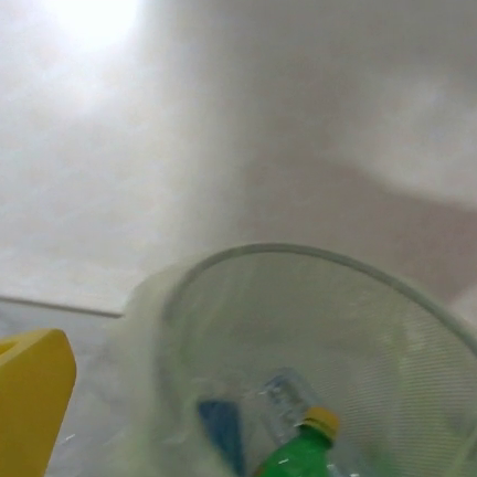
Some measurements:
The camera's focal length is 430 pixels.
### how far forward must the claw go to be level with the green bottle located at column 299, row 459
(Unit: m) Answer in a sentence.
Only counting the approach direction, the green bottle located at column 299, row 459 is forward of the fingertip plane by 0.13 meters.

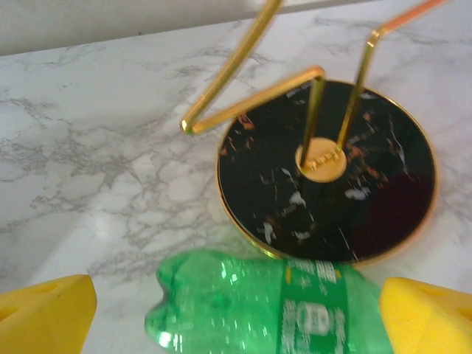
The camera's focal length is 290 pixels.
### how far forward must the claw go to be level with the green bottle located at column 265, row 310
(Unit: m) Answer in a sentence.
Only counting the approach direction, the green bottle located at column 265, row 310 is forward of the fingertip plane by 0.03 meters.

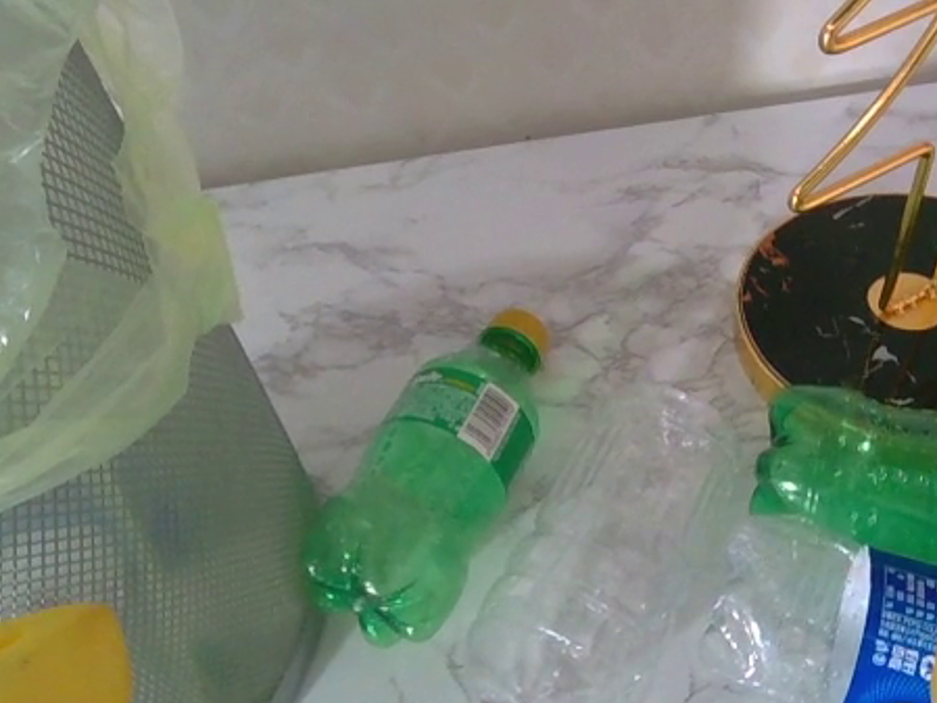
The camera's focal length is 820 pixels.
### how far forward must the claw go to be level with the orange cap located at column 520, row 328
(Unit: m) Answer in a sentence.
Only counting the approach direction, the orange cap located at column 520, row 328 is forward of the fingertip plane by 0.28 meters.

